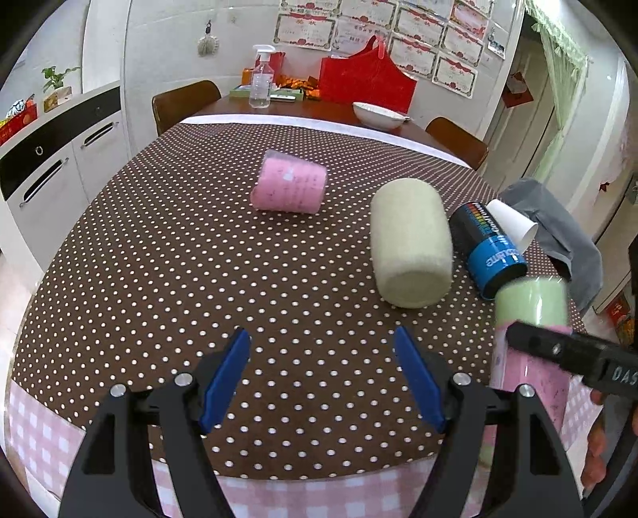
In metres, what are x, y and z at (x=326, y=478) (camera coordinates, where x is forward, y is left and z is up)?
(0.107, -0.004, -0.128)

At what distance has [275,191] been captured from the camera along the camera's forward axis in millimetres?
231

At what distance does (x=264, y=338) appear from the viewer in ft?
0.55

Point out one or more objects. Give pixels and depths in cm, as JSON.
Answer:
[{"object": "table", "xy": [160, 279], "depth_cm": 18.1}]

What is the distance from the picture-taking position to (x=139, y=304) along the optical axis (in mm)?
160

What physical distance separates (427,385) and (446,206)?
374 millimetres

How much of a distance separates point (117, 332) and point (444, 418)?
0.21 m

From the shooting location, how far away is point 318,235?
0.26 meters

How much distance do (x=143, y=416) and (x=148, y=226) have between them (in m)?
0.23

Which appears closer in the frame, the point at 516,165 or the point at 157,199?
the point at 157,199

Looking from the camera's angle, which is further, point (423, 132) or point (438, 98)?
point (438, 98)

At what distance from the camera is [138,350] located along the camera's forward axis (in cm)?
13.7

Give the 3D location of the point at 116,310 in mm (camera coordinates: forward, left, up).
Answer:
(150, 170, -37)

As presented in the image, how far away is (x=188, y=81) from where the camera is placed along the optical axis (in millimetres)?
833

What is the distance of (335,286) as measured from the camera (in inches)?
8.42

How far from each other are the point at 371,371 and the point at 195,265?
0.17 meters

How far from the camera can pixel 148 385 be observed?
0.12 meters

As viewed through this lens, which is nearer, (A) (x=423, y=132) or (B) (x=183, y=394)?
(B) (x=183, y=394)
